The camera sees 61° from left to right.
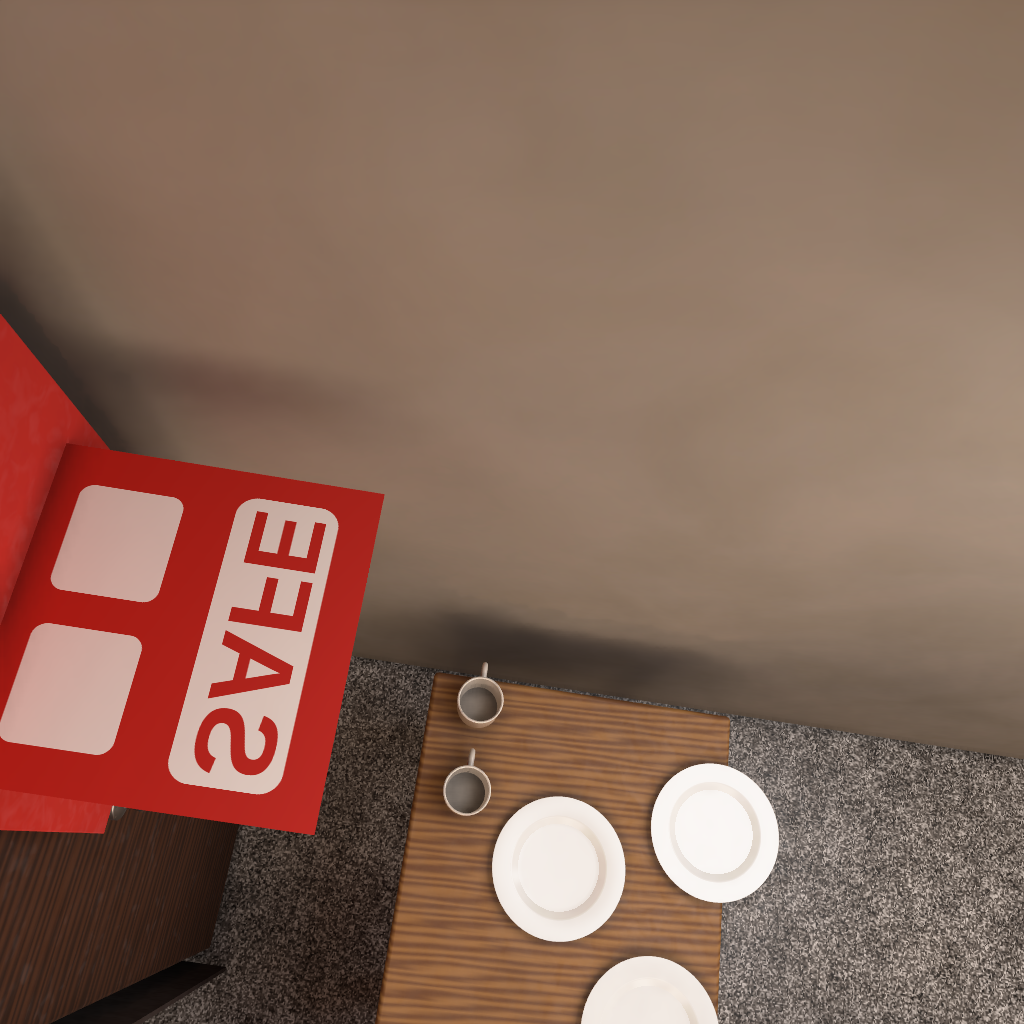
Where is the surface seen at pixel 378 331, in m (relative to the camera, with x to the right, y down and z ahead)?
(-0.139, -0.188, 0.901)

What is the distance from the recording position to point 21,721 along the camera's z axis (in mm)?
802

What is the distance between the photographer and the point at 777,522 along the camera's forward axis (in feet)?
4.01

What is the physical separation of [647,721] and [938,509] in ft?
2.82

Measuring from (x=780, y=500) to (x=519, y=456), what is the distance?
0.35m

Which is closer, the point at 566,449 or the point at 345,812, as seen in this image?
the point at 566,449

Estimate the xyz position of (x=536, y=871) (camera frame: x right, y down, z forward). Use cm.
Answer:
(4.7, 69.4, 167.5)

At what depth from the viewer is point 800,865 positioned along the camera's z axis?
2.47 m

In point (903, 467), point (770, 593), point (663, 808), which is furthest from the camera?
point (663, 808)

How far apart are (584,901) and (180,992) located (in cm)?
90.6

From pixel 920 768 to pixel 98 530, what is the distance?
250.2 centimetres

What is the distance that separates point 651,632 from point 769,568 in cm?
50.7

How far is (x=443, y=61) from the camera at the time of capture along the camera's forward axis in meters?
0.58

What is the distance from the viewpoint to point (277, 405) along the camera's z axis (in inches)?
43.05

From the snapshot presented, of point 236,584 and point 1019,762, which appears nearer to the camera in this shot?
point 236,584

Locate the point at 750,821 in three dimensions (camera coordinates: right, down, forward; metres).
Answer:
(0.479, 0.622, 1.743)

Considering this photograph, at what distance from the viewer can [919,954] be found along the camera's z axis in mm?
2418

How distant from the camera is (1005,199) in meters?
0.62

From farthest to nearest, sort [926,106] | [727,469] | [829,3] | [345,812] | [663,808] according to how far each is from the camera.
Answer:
1. [345,812]
2. [663,808]
3. [727,469]
4. [926,106]
5. [829,3]

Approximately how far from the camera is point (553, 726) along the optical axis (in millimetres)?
1781

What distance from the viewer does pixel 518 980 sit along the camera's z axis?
63.37 inches

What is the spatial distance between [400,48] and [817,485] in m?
0.75

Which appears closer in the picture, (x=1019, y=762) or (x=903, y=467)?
(x=903, y=467)
